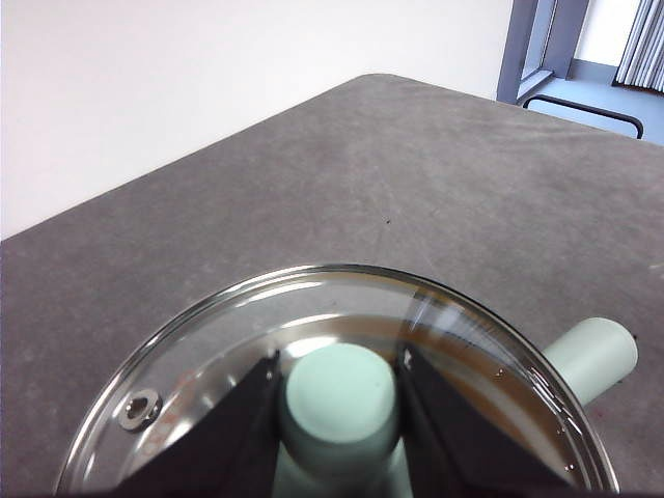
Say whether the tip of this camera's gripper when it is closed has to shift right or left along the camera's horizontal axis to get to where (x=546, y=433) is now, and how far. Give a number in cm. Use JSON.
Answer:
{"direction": "right", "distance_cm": 6.7}

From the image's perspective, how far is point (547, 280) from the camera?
43.5cm

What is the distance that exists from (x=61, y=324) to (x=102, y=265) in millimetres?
75

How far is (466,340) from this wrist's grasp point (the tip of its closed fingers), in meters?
0.071

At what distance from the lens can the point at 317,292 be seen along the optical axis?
19.4 cm

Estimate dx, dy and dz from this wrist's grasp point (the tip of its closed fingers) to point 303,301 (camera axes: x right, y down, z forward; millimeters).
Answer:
(-16, -9, 68)

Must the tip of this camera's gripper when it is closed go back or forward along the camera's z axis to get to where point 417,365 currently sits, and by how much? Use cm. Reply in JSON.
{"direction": "back", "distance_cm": 1.7}

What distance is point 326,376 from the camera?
0.117 meters

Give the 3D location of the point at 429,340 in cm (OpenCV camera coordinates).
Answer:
(3.4, 3.5, 17.9)

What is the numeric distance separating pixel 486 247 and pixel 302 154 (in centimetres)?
27.6

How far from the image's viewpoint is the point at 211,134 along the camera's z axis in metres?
0.639

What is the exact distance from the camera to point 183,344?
0.570ft

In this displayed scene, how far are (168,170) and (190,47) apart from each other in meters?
0.149

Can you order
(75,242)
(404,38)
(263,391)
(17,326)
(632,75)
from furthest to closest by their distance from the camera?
(632,75) > (404,38) > (75,242) > (17,326) > (263,391)

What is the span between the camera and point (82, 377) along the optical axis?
0.354 meters

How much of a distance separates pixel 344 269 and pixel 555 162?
50.0 cm

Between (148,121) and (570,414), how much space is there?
543mm

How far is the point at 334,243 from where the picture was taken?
18.85 inches

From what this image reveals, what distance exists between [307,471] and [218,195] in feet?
1.545

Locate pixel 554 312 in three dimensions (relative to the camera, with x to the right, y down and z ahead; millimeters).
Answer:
(183, 54, 404)

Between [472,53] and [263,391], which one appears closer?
[263,391]

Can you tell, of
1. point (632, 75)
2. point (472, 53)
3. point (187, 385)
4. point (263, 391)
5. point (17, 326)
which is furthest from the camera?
point (632, 75)

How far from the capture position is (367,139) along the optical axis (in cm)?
65.4

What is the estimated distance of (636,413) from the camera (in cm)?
33.1

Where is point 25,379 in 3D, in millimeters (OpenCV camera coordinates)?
(-235, 97, 353)

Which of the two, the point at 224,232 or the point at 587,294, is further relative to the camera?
the point at 224,232

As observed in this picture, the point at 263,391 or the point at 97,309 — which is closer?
the point at 263,391
